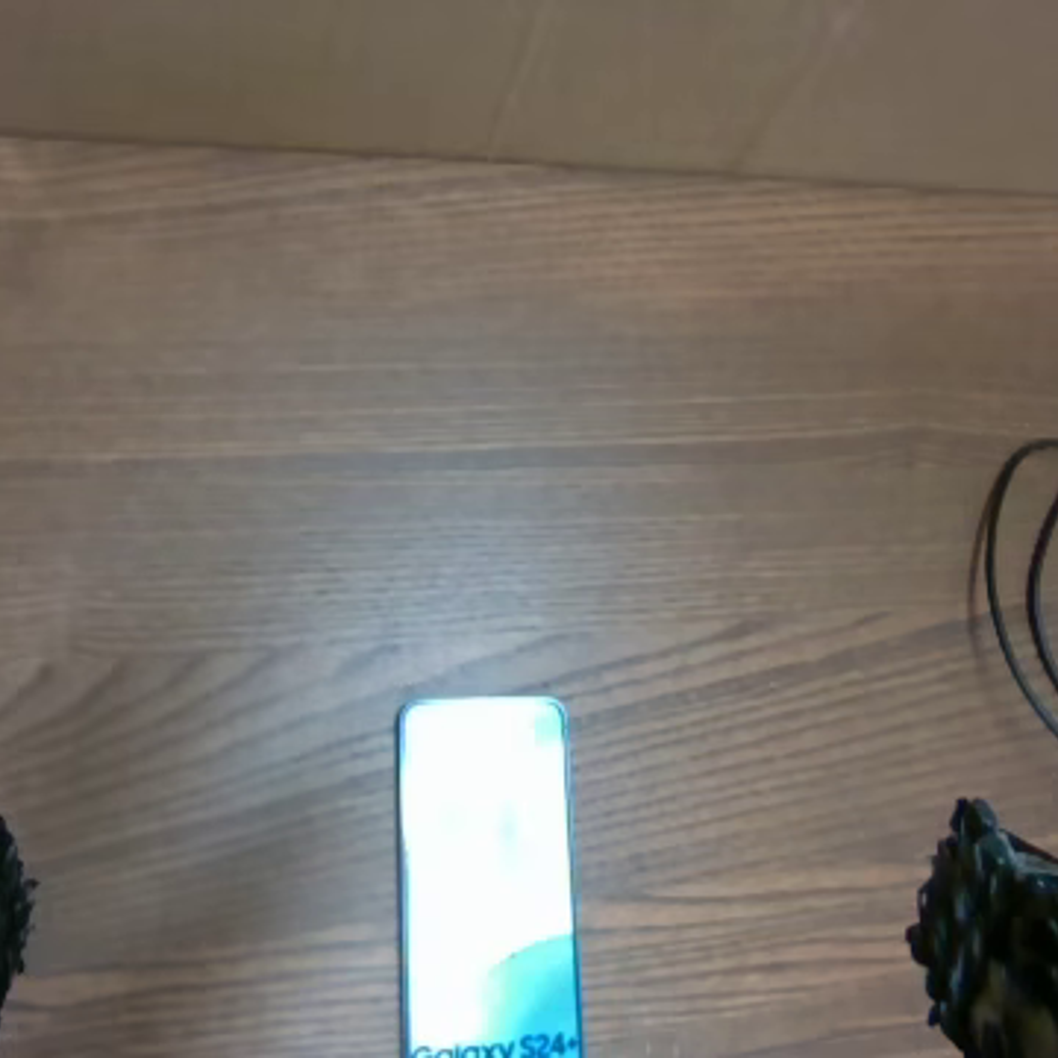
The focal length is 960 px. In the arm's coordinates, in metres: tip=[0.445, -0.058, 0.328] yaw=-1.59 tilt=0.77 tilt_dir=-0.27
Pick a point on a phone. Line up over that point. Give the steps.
Phone: at (483, 774)
Spot straight below the gripper: (299, 824)
Gap right in the image ~ 0.078 m
Gap up in the image ~ 0.022 m
Image right, in the arm's axes = (cos(yaw), sin(yaw)) = (cos(-1.59), sin(-1.59)) = (-0.019, -1.000)
Image up, in the arm's axes = (-sin(yaw), cos(yaw)) = (1.000, -0.019)
Move = gap right * image right + gap up * image up = 0.078 * (-0.019, -1.000) + 0.022 * (1.000, -0.019) = (0.021, -0.078) m
New position = tip + move = (0.445, -0.058) + (0.021, -0.078) = (0.466, -0.136) m
Length of the move = sqrt(0.021**2 + (-0.078)**2) = 0.081 m
Lined up before moving (within 0.02 m)? 0.081 >= 0.02, so no
